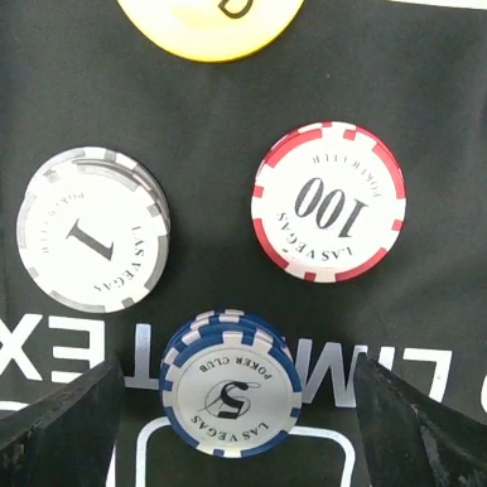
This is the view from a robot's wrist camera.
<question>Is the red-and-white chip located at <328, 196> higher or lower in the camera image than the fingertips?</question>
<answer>higher</answer>
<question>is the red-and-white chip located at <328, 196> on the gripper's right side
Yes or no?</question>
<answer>yes</answer>
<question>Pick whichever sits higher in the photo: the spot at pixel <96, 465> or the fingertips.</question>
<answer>the fingertips</answer>
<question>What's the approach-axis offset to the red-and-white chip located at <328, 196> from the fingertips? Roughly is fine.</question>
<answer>1 in</answer>
